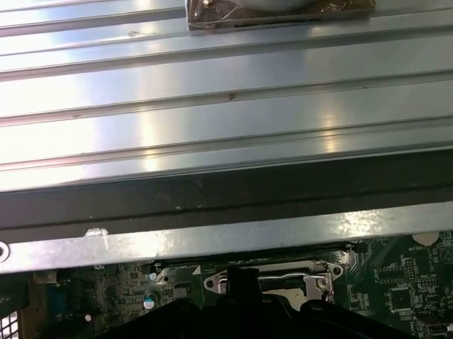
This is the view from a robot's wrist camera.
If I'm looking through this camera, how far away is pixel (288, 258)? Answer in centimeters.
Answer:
20.8 cm
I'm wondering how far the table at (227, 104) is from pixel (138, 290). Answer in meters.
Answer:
0.164 m
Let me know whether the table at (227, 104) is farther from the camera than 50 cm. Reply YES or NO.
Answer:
NO
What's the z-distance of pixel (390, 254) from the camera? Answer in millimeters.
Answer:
210 mm
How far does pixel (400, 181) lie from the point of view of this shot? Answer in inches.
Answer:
2.5 in
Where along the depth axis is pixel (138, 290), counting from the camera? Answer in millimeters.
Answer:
209 mm
